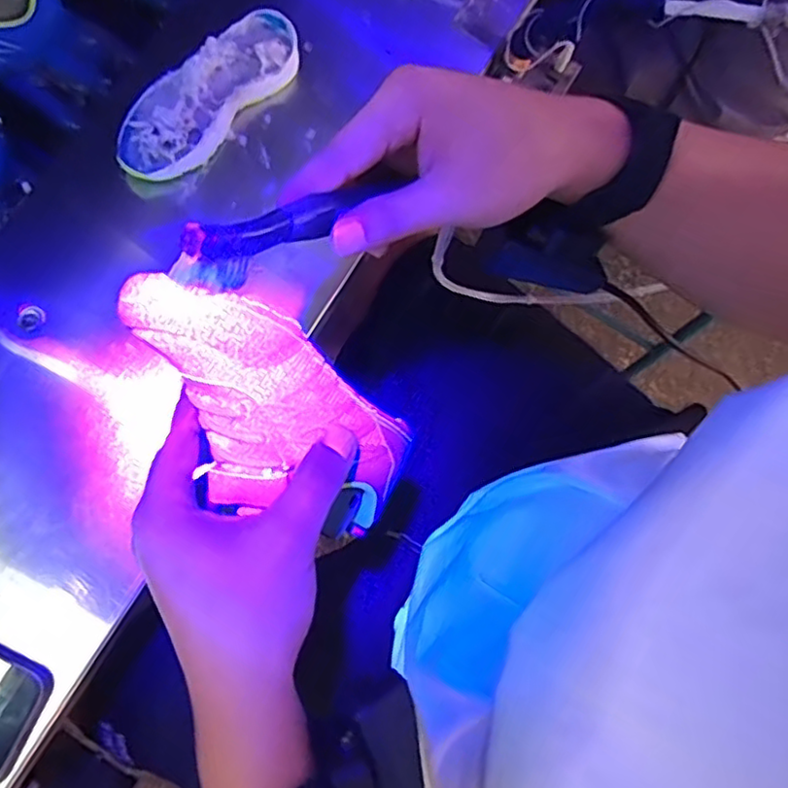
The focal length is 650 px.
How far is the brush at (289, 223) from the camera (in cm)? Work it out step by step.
Edge pixels: (181, 245), (408, 181)
Real span across the view ≈ 10.7 cm
Span in pixels = sqrt((408 - 181)^2 + (245 - 181)^2) = 236 px
Depth = focal length * real span / span in pixels = 650 * 10.7 / 236 = 29.5 cm
